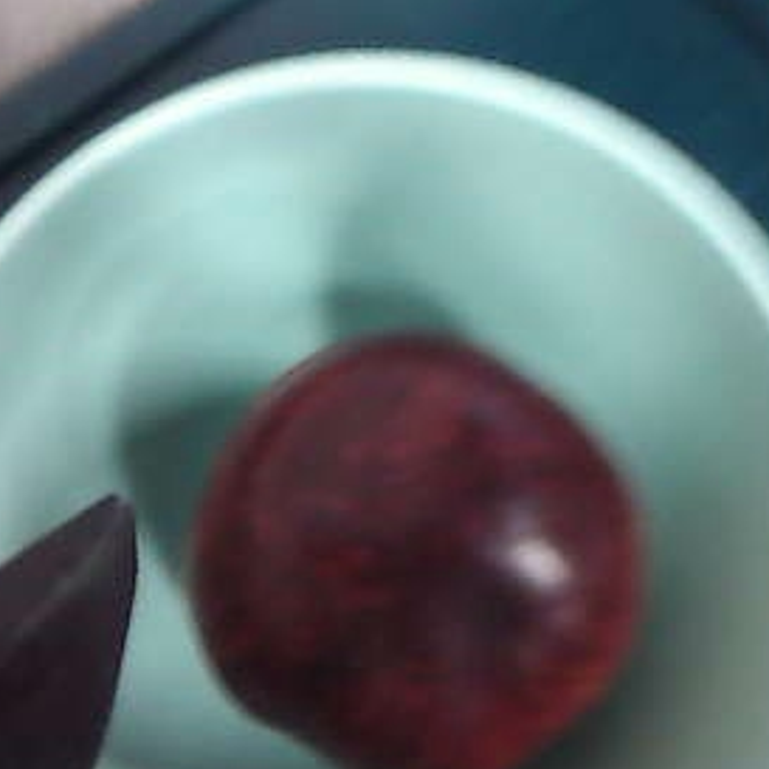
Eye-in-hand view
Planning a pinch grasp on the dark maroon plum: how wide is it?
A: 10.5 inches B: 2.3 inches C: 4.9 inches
B: 2.3 inches

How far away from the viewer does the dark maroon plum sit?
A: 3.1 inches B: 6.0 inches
B: 6.0 inches

